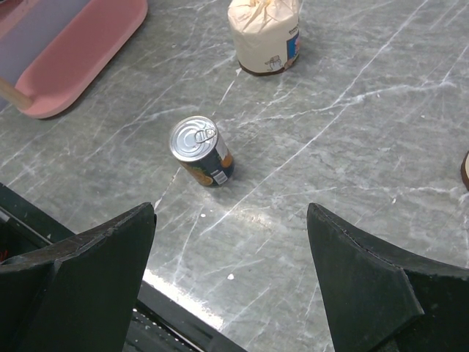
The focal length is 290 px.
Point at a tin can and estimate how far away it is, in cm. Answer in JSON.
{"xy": [198, 144], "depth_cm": 39.8}
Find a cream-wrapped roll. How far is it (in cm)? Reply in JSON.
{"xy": [264, 25], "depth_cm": 44.8}
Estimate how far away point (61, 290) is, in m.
0.073
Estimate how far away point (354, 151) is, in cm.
45.9
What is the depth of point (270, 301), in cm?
40.2
